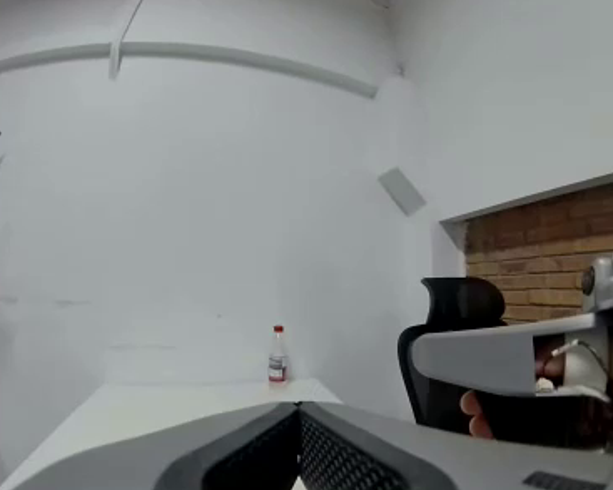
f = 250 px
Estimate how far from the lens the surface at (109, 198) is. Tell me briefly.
32.0 inches, roughly.
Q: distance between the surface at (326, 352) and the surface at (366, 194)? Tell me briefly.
I'd say 29.0 inches.
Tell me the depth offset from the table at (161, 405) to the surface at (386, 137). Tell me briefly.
Just about 22.5 inches.
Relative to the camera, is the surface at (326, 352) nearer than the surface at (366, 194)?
yes
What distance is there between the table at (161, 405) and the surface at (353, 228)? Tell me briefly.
Close to 39.4 inches.
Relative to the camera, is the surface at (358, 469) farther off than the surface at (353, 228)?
no
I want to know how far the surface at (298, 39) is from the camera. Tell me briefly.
The camera is 45.6 inches from the surface at (298, 39).
